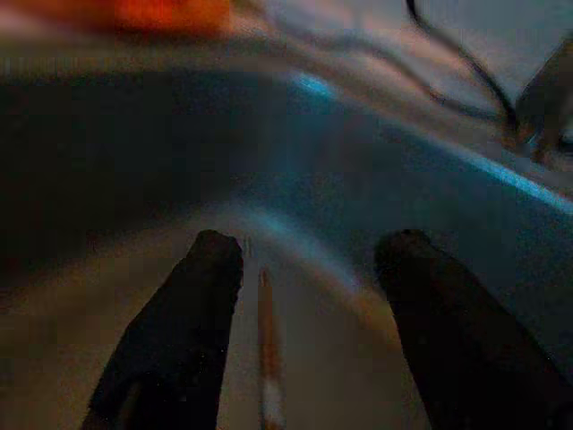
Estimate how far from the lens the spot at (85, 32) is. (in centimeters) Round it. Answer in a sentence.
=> The camera is separated from the spot at (85, 32) by 23 centimetres.
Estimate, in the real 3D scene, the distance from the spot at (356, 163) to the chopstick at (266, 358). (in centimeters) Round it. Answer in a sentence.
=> The real-world distance between the spot at (356, 163) and the chopstick at (266, 358) is approximately 18 centimetres.
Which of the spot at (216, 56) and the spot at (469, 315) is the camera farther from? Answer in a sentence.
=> Of the two, the spot at (216, 56) and the spot at (469, 315), the farther is the spot at (216, 56).
